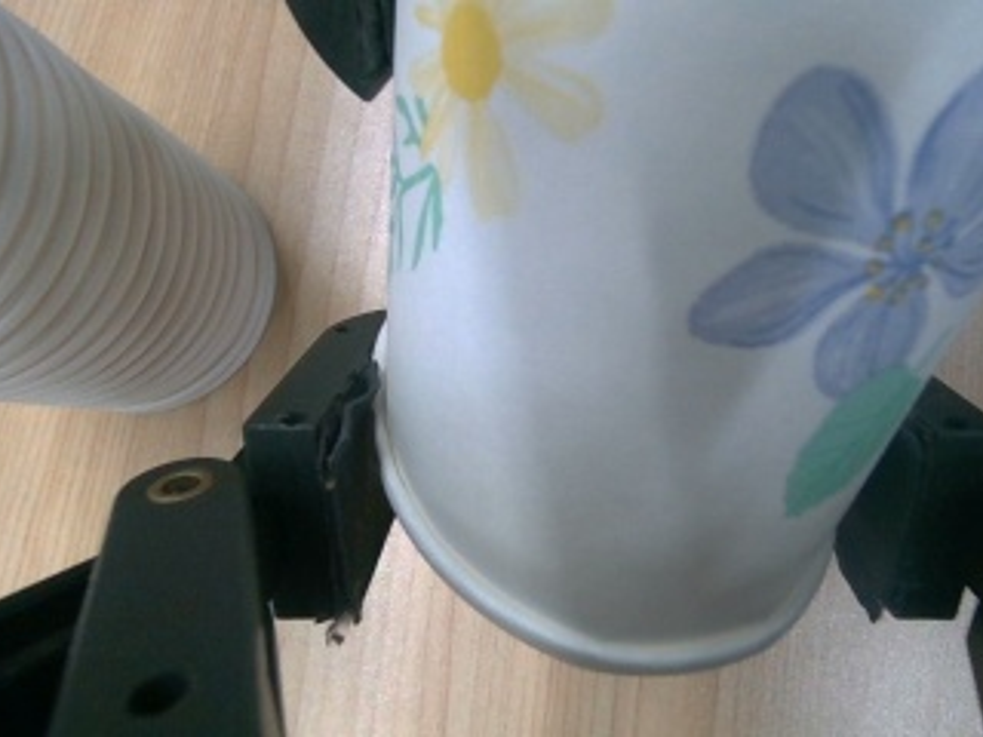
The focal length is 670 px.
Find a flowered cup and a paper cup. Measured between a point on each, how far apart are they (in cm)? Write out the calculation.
Flowered cup: at (717, 191), depth ~ 4.4 cm
Paper cup: at (90, 268), depth ~ 12.2 cm
Gap across the image ~ 9.6 cm
Depth gap = 12.2 - 4.4 = 7.8 cm
Straight-line distance = sqrt(gap across the image**2 + depth gap**2) = sqrt(9.6**2 + 7.8**2) = 12.4 cm
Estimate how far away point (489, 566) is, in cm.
7.5
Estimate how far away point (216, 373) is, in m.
0.172
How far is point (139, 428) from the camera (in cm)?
17.8
